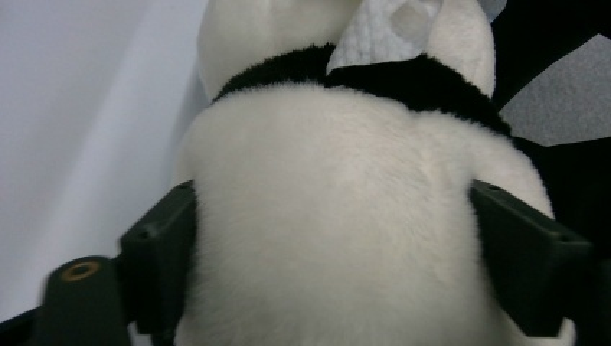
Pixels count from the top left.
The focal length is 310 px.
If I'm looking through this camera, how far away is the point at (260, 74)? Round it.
9 centimetres
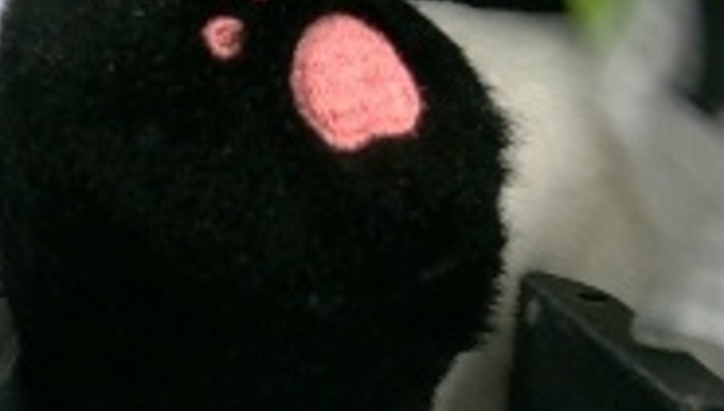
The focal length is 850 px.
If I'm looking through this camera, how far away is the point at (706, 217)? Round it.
10 centimetres
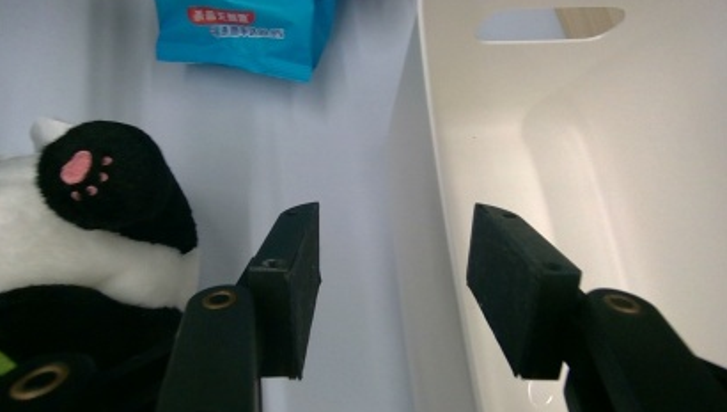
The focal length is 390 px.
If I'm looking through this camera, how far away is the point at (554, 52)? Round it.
24 centimetres
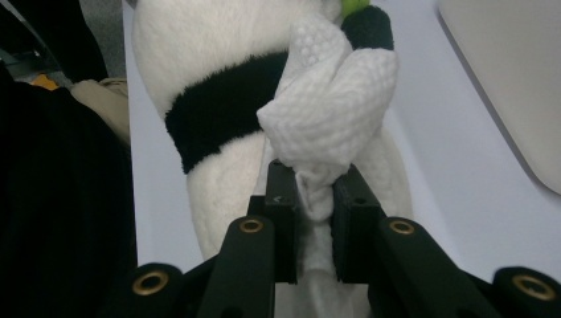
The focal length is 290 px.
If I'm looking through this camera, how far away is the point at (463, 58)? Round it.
29 centimetres
